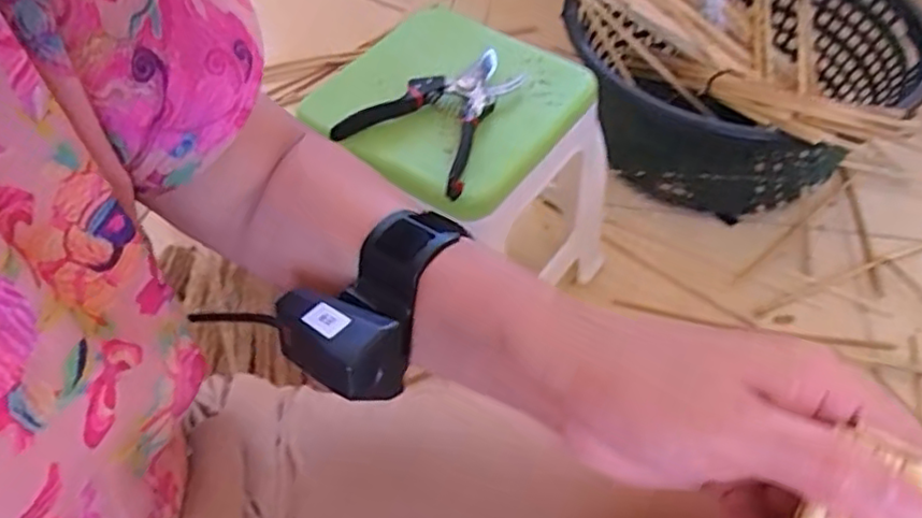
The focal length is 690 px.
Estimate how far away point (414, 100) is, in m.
0.669
